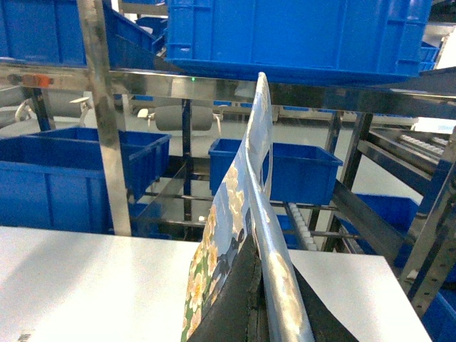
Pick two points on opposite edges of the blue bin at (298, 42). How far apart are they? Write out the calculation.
True size ≈ 40.6 cm
Endpoints: (167, 42), (420, 42)
Size in pixels = 420 - 167 = 253 px
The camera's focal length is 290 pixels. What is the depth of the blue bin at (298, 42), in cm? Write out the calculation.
Distance = focal length · true size / size in pixels = 290 · 40.6 / 253 = 46.5 cm
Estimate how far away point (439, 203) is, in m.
0.592
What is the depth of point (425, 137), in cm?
125.6
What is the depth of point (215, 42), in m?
0.458
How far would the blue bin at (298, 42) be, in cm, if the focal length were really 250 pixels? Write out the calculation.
Distance = focal length · true size / size in pixels = 250 · 40.6 / 253 = 40.1 cm
